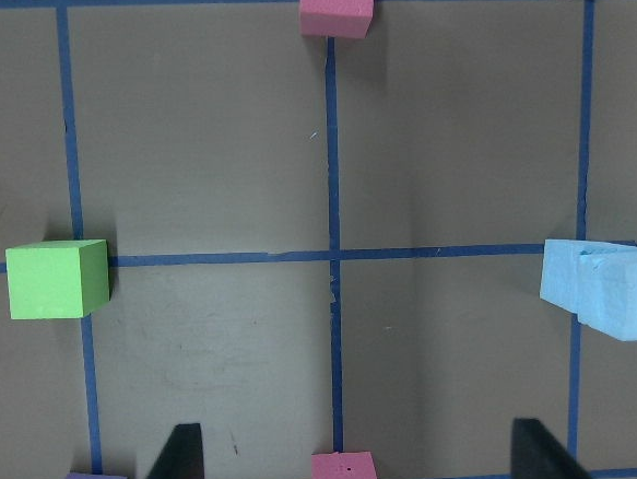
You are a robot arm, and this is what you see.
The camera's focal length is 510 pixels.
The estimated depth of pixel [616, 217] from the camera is 49.4 cm.
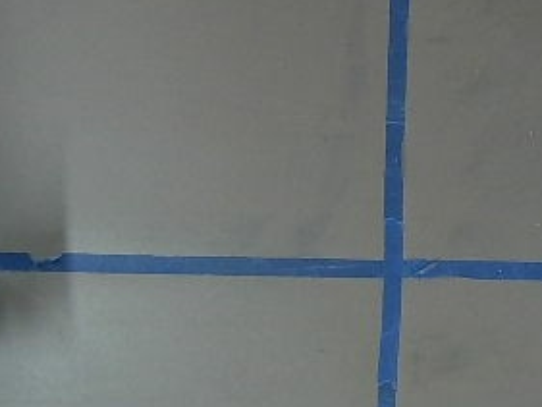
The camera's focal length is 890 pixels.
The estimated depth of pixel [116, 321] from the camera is 47.8 cm.
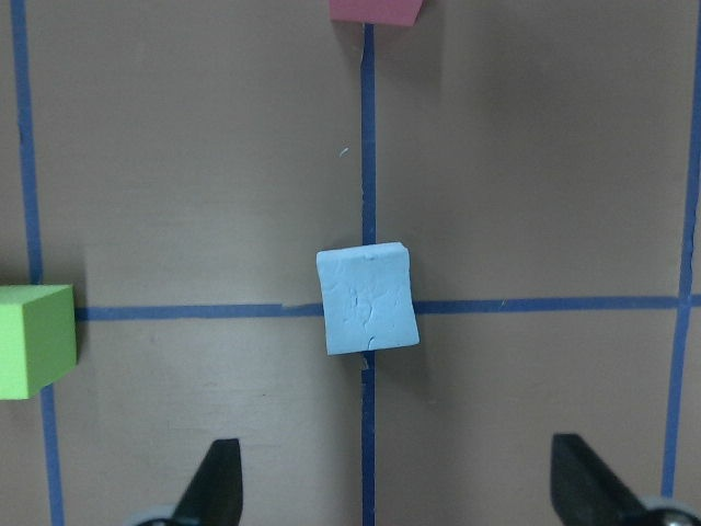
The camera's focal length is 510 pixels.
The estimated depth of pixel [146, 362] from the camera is 36.8 cm.
